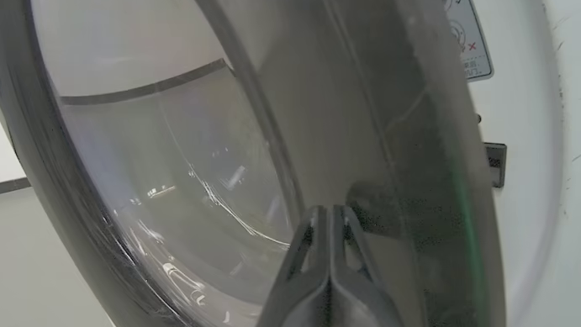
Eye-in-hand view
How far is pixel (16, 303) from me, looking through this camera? I'd say 95.8 cm.
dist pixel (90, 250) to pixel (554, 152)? Estimated: 37.8 cm.
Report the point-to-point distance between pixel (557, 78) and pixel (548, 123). About 1.9 cm, straight-line.
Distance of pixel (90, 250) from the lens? 38.8 cm from the camera.
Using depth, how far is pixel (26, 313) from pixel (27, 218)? Just about 50.9 cm.
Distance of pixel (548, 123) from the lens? About 15.6 cm.
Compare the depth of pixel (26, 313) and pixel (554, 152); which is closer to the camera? Pixel (554, 152) is closest.
